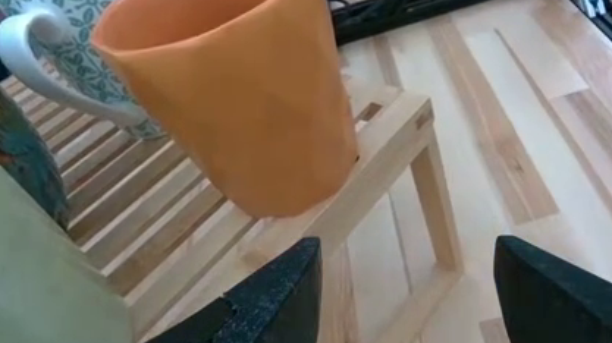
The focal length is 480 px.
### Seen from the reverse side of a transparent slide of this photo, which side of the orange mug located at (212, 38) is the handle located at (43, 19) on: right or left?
Right.

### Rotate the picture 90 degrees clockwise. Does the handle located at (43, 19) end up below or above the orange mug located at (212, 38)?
Above.

